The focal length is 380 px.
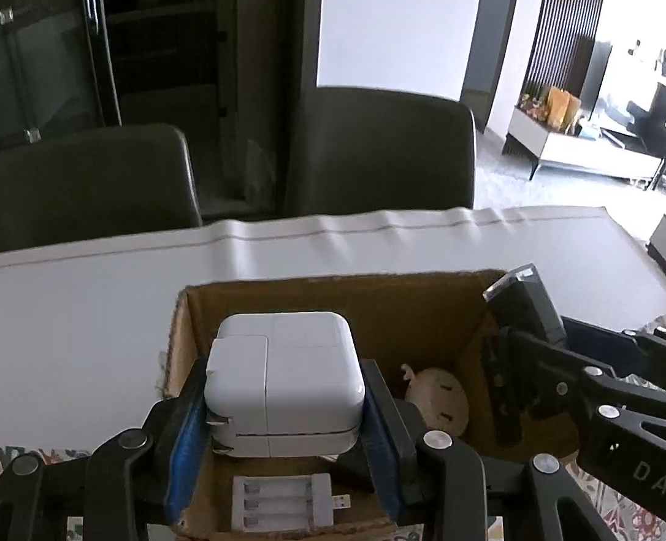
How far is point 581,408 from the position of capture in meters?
0.096

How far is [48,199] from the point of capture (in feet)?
1.424

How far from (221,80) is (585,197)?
252.7cm

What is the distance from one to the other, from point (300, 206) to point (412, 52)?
2.942 feet

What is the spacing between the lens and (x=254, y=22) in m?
1.136

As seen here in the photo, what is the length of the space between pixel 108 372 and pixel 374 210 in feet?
1.789

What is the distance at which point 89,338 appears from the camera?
33.9 centimetres

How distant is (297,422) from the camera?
0.094m

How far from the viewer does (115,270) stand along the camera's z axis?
41.1cm

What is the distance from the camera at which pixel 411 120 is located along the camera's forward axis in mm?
667

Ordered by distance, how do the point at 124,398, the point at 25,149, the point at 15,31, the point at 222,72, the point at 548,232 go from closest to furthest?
the point at 124,398 < the point at 25,149 < the point at 548,232 < the point at 15,31 < the point at 222,72

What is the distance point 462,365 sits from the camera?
0.322 metres

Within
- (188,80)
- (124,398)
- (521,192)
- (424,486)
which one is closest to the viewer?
(424,486)

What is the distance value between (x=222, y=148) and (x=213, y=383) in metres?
1.589

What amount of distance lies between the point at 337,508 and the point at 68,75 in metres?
1.445

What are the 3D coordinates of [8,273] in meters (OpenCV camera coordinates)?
(-0.443, 0.003, 0.377)

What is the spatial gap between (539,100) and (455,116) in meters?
2.136

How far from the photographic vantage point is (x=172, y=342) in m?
0.186

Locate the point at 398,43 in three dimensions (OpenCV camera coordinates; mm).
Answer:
(253, -791, 1144)

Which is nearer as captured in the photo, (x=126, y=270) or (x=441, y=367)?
(x=441, y=367)

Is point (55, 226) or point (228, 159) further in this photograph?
point (228, 159)

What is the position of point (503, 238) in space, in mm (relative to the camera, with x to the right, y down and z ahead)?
(269, -49, 548)

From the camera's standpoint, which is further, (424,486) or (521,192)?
(521,192)
